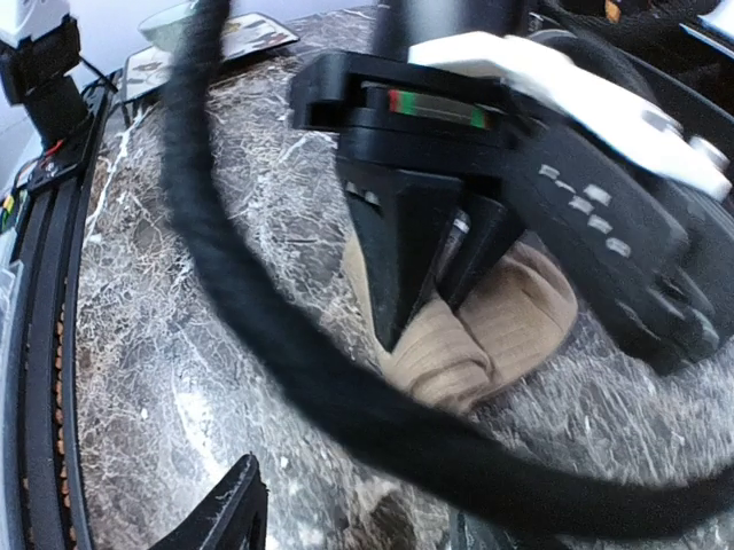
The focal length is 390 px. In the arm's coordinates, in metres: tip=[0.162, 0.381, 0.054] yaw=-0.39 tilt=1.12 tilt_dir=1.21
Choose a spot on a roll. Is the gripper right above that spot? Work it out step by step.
Roll: pixel (442, 360)
Going straight down, the gripper lands at: (365, 495)
Gap right in the picture ≈ 0.028 m
Gap up in the picture ≈ 0.040 m
Picture right, in the arm's axes = (cos(yaw), sin(yaw)) = (cos(-0.39), sin(-0.39)) = (0.925, -0.380)
Picture up, in the arm's axes = (-sin(yaw), cos(yaw)) = (0.380, 0.925)
Move = gap right · picture right + gap up · picture up = 0.028 · (0.925, -0.380) + 0.040 · (0.380, 0.925) = (0.041, 0.026) m
New position = tip + move = (0.162, 0.381) + (0.041, 0.026) = (0.203, 0.407) m
Distance to move = √(0.041² + 0.026²) = 0.049 m
Lined up (within 0.02 m)? 0.049 ≥ 0.02, so no
